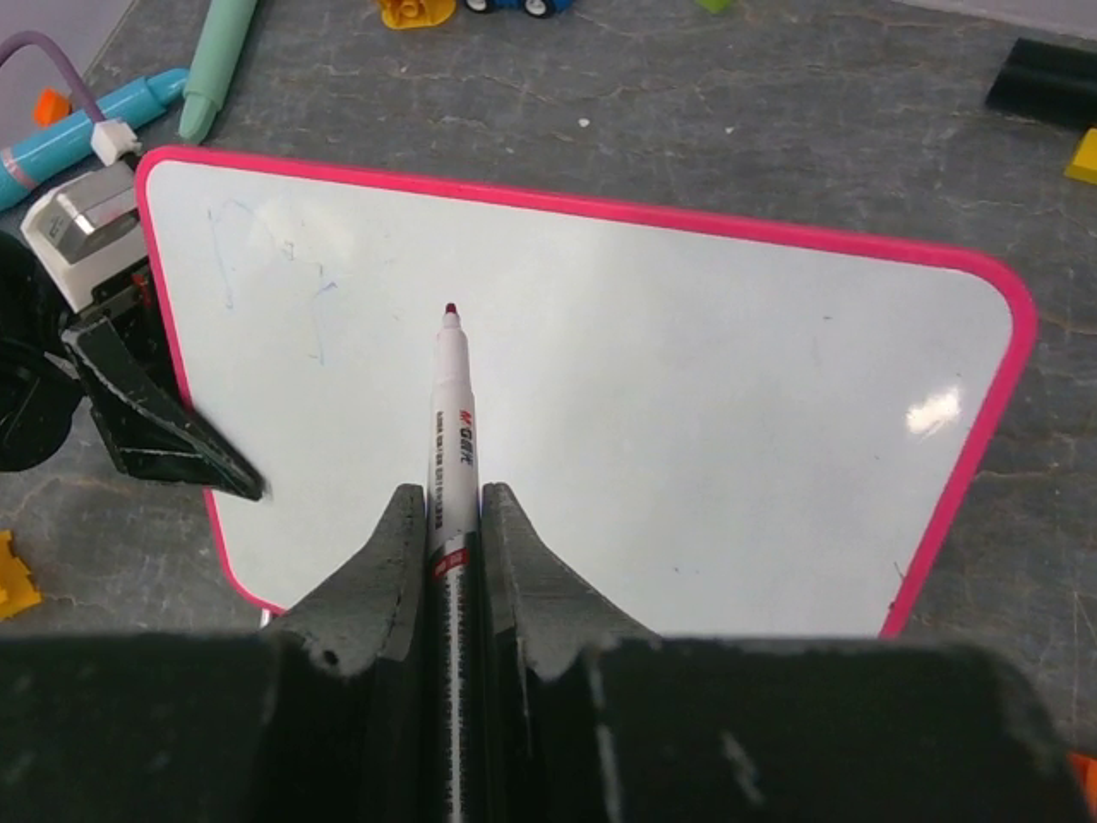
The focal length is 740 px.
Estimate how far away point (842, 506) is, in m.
0.274
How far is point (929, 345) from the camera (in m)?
0.235
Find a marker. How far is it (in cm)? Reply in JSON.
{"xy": [456, 753], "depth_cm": 9.0}
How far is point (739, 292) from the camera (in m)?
0.251
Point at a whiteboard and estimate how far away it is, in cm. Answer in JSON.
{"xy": [744, 372], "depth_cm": 26.4}
